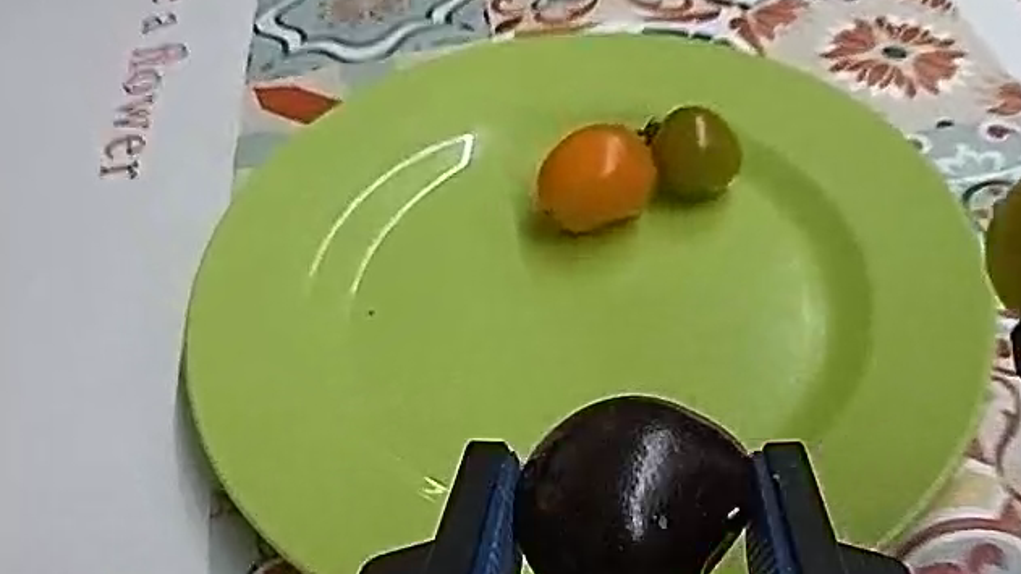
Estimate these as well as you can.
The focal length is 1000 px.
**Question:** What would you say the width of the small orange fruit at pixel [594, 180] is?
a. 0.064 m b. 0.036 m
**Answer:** b

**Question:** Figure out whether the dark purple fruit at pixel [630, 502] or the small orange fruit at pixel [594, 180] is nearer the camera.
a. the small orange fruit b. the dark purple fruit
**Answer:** b

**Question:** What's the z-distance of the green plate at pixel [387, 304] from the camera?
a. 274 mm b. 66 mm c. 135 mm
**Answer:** a

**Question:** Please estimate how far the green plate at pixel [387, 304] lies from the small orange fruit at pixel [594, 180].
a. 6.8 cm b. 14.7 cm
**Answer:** a

